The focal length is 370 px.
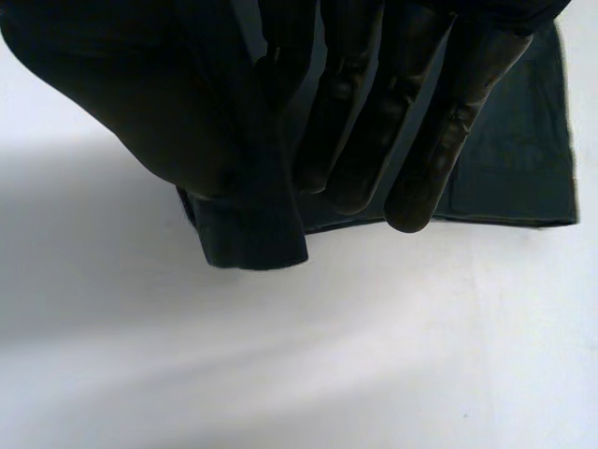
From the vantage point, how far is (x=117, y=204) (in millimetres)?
197

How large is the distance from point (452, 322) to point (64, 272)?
0.853 ft

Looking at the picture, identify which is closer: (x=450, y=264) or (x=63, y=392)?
(x=63, y=392)

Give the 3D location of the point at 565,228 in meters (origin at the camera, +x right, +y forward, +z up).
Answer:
(0.259, 0.350, -0.007)

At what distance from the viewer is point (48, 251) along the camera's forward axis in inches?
7.32

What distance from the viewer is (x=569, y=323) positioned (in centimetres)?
33.6

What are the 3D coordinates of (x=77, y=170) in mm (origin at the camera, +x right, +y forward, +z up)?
(-114, 191, 27)

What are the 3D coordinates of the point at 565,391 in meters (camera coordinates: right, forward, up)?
(0.241, 0.325, -0.151)

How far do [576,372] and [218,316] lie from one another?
0.334 m

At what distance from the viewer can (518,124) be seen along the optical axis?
0.309 m

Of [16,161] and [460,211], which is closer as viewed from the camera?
[16,161]

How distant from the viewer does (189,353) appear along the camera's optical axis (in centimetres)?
20.6

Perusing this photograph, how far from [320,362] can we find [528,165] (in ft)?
0.782

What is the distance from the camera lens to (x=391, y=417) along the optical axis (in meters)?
0.250

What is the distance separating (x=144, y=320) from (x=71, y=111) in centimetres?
11.7

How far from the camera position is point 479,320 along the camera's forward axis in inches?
11.46

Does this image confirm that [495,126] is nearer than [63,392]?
No

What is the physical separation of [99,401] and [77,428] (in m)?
0.016

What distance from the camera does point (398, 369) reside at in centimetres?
25.5

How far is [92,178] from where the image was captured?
0.636 ft

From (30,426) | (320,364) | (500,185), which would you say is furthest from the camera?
(500,185)

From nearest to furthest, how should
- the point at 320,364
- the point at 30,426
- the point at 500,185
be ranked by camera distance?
the point at 30,426, the point at 320,364, the point at 500,185

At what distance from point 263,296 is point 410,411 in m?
0.137
